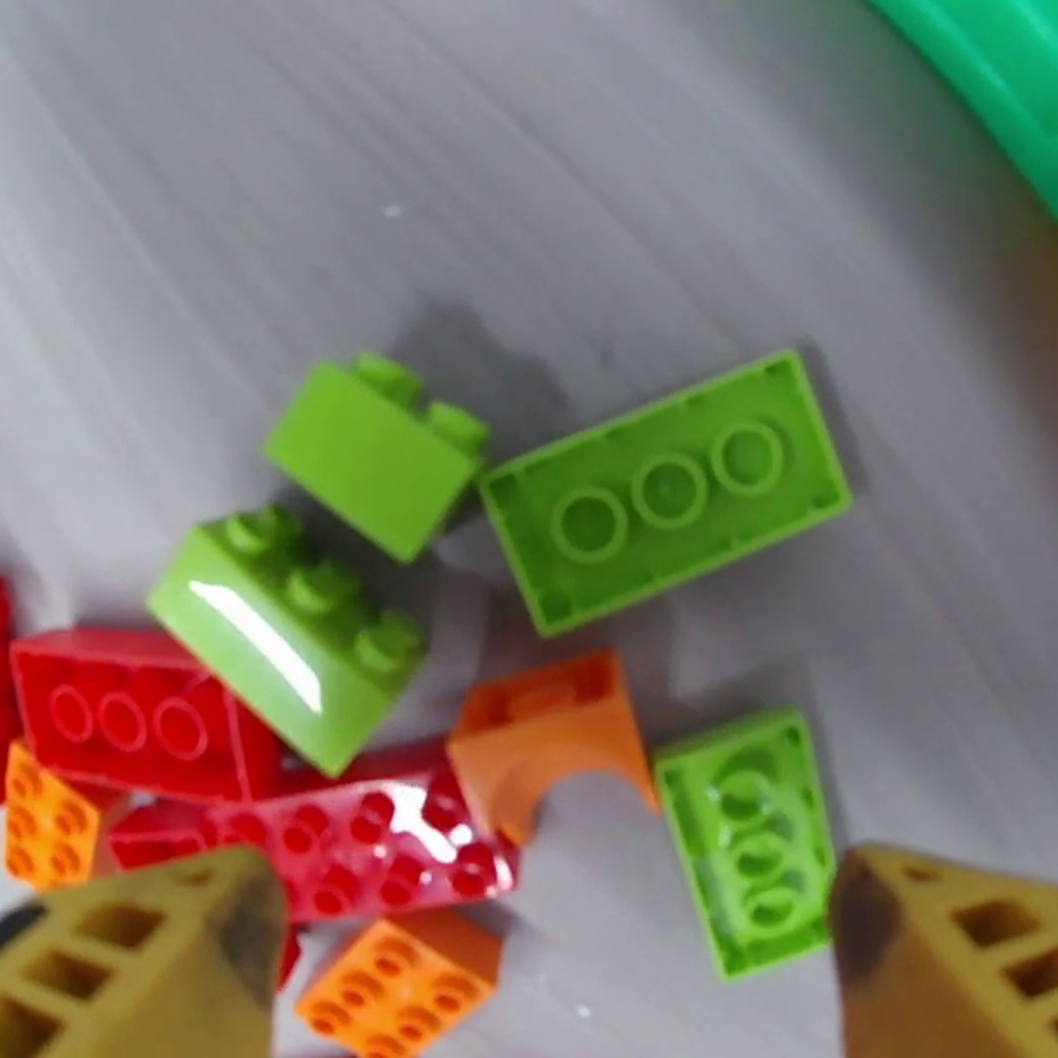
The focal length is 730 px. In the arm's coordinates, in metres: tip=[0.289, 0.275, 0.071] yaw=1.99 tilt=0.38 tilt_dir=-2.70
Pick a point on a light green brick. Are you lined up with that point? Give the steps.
Light green brick: at (742, 839)
Where the gripper would land: (579, 778)
Gap right in the picture: about 0.035 m
Gap up in the picture: about -0.021 m
Picture right, in the arm's axes = (cos(yaw), sin(yaw)) = (cos(1.99), sin(1.99)) = (-0.407, 0.913)
Picture up, in the arm's axes = (-sin(yaw), cos(yaw)) = (-0.913, -0.407)
Move = gap right * picture right + gap up * picture up = 0.035 * (-0.407, 0.913) + (-0.021) * (-0.913, -0.407) = (0.005, 0.041) m
Target = tip + move = (0.289, 0.275) + (0.005, 0.041) = (0.294, 0.316) m
Distance to move = sqrt(0.005^2 + 0.041^2) = 0.041 m
Lined up (within 0.02 m)? 0.041 >= 0.02, so no
